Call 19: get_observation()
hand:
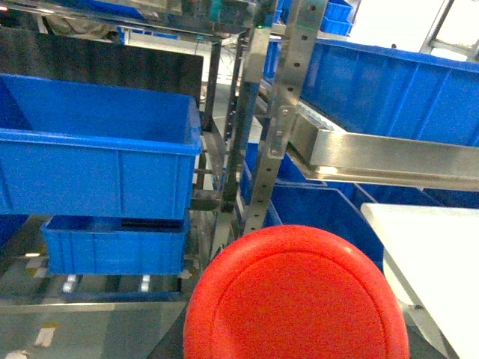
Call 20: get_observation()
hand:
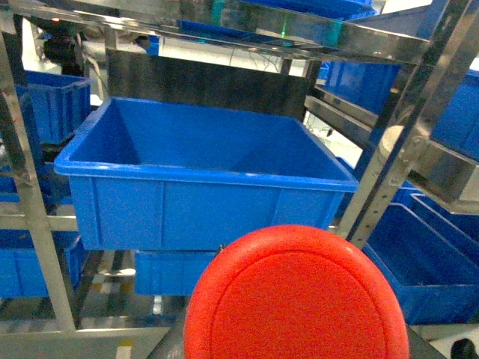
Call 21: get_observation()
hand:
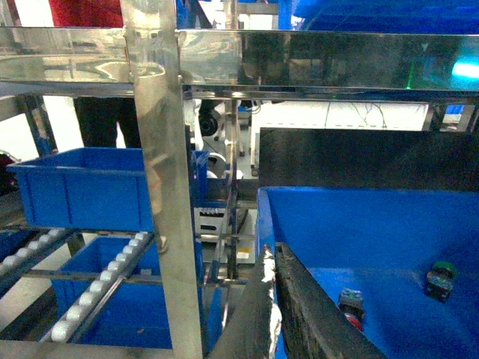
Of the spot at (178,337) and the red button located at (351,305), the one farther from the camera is the red button located at (351,305).
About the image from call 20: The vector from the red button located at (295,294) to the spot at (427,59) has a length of 23.1 inches.
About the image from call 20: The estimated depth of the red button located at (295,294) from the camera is 2.8 inches.
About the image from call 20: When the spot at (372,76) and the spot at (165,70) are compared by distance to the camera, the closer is the spot at (165,70).
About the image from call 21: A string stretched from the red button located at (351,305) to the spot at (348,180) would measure 8.2 inches.
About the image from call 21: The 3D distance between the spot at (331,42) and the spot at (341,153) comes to 13.6 inches.
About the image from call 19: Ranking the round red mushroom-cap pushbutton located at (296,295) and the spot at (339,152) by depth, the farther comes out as the spot at (339,152).
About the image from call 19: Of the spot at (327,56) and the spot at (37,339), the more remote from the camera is the spot at (37,339).
